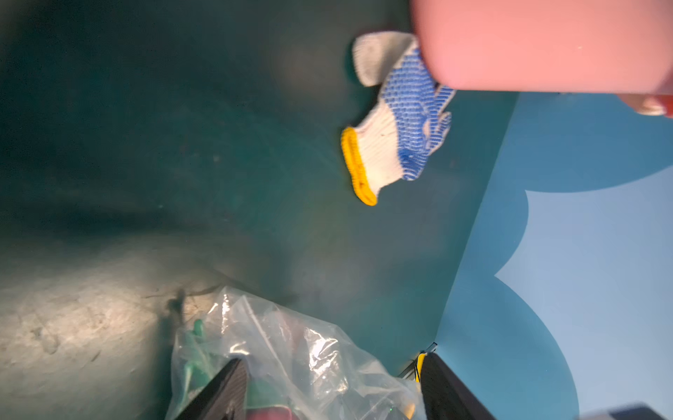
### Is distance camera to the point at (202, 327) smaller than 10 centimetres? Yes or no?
No.

